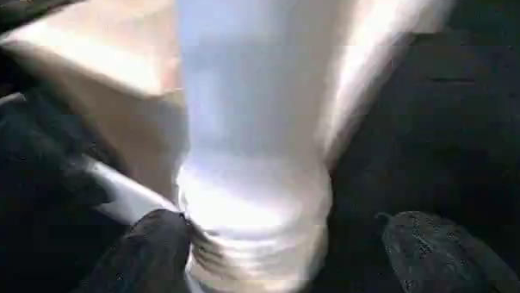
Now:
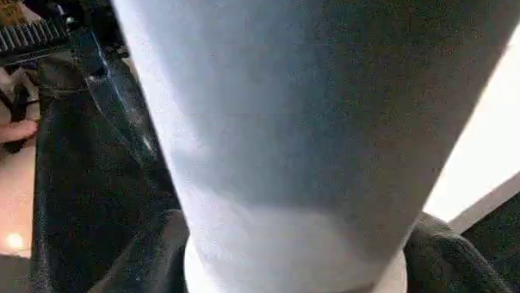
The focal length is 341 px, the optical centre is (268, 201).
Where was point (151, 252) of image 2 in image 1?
on the gripper
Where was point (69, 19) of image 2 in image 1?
out of view
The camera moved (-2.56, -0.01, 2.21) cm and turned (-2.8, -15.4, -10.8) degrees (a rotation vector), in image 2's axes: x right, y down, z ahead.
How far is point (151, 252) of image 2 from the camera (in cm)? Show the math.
Match in image 1: it moves with the camera, so can't triangulate
Depth by eye ~ 8.2 cm
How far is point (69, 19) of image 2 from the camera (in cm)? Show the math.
Match in image 1: out of view, so can't triangulate
Depth by eye ~ 17.2 cm
